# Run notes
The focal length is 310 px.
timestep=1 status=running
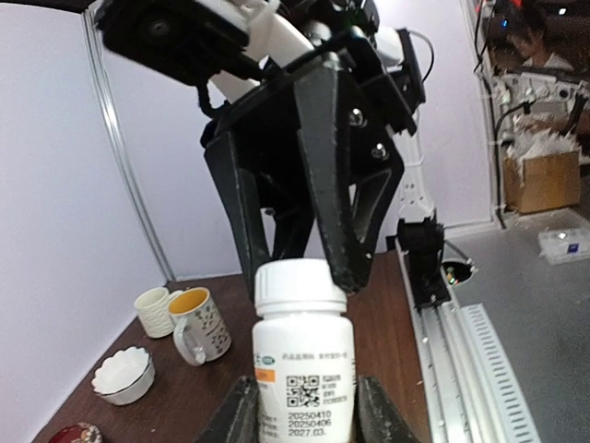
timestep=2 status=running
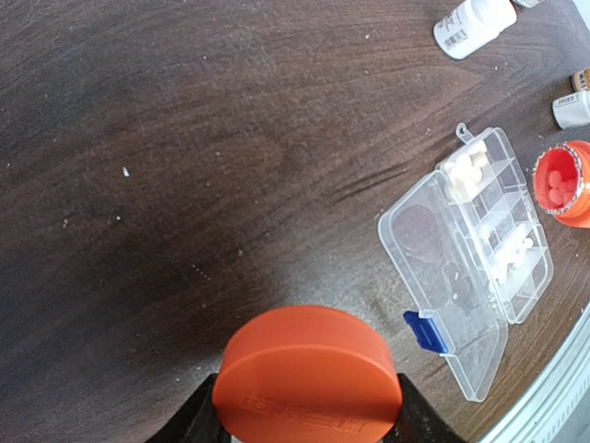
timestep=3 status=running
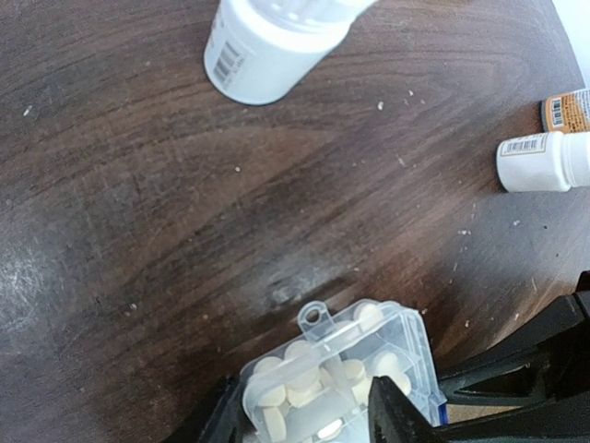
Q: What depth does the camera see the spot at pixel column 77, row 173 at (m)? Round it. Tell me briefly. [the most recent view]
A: The spot at pixel column 77, row 173 sits about 0.07 meters away.
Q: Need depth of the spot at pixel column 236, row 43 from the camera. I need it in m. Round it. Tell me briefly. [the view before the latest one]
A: It's 0.14 meters away.
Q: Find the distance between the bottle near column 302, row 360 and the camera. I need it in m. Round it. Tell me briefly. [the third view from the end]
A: I'd estimate 0.08 meters.
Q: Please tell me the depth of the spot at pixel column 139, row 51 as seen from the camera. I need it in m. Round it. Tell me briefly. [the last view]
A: About 0.08 meters.
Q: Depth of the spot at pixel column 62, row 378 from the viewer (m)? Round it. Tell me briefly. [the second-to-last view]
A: Looks like 0.11 meters.
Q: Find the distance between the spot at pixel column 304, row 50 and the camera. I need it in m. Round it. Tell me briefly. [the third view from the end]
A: That's 0.12 meters.
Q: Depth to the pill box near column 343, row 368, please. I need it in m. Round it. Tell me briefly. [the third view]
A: Its depth is about 0.10 meters.
